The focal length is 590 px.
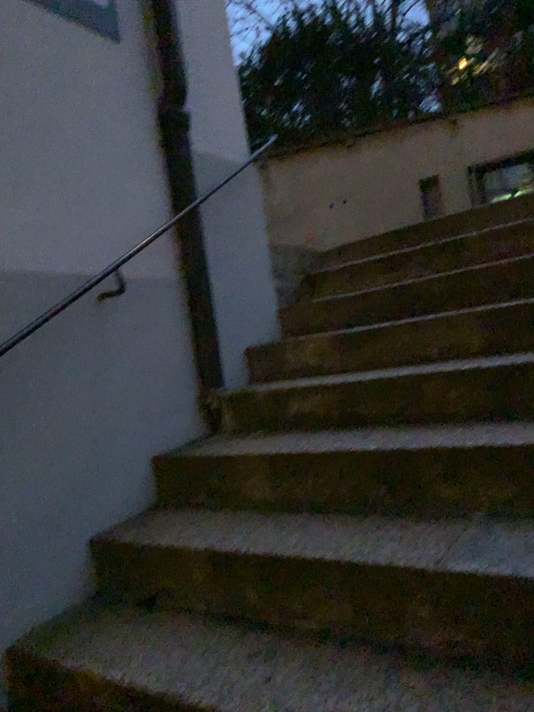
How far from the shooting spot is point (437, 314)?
2344 mm

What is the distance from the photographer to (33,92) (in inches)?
77.1

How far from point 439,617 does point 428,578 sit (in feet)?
0.26

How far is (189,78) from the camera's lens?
8.96 ft

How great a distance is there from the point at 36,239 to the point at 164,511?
996mm

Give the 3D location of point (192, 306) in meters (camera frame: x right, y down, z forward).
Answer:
(-0.31, -0.18, 2.48)

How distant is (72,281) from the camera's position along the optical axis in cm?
200

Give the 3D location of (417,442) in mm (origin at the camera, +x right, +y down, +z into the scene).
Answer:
(418, 260, 1636)

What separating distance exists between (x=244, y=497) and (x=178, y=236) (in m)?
1.10

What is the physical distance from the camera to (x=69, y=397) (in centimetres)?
192

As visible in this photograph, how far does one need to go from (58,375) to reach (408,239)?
1923 millimetres

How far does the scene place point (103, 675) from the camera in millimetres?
1387

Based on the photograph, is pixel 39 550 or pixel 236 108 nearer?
pixel 39 550

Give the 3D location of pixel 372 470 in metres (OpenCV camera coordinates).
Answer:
(0.30, 0.34, 1.67)

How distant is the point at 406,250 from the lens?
297cm

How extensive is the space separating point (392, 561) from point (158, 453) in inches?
45.3

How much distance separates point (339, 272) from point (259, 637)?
208 cm

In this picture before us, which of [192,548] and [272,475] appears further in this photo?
[272,475]

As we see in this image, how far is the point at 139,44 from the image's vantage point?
96.7 inches

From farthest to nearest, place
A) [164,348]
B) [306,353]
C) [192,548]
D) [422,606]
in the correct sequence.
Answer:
[306,353] → [164,348] → [192,548] → [422,606]

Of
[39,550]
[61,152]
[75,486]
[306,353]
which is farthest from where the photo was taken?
[306,353]

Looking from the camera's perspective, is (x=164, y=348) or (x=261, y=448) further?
(x=164, y=348)

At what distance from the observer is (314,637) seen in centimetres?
137
